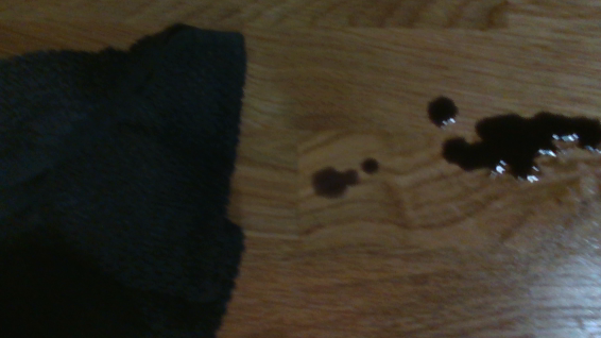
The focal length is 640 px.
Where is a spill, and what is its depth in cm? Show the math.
Position in the image: (514, 138)
Endpoints: (521, 117), (521, 178)
Apparent size = 178 − 117 = 61 px
Real size ≈ 2.7 cm
Depth = focal length × real size ÷ apparent size = 640 × 2.7 ÷ 61 = 28.3 cm
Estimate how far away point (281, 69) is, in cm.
30.5
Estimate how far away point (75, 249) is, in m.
0.267
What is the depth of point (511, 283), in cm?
27.6
